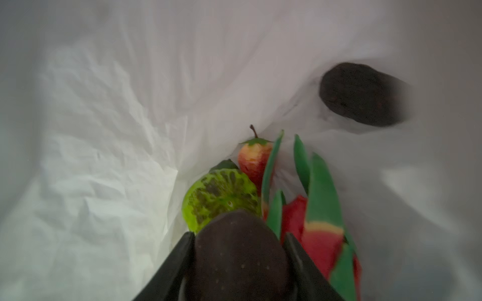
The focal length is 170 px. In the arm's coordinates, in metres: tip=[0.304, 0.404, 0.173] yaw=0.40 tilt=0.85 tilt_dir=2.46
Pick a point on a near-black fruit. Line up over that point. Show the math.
Near-black fruit: pixel (238, 262)
Going straight down, the gripper lands at: (237, 242)
Error right in the picture ≈ 0.014 m
Error up in the picture ≈ 0.000 m
Picture right, in the arm's axes = (cos(yaw), sin(yaw)) = (cos(0.40), sin(0.40)) = (0.921, 0.389)
Picture up, in the arm's axes = (-sin(yaw), cos(yaw)) = (-0.389, 0.921)
Move = error right × picture right + error up × picture up = 0.014 × (0.921, 0.389) + 0.000 × (-0.389, 0.921) = (0.013, 0.005) m
New position = tip + move = (0.304, 0.404) + (0.013, 0.005) = (0.317, 0.409) m
Distance to move = √(0.013² + 0.005²) = 0.014 m
Lined up before the move (within 0.02 m)? 0.014 < 0.02, so yes
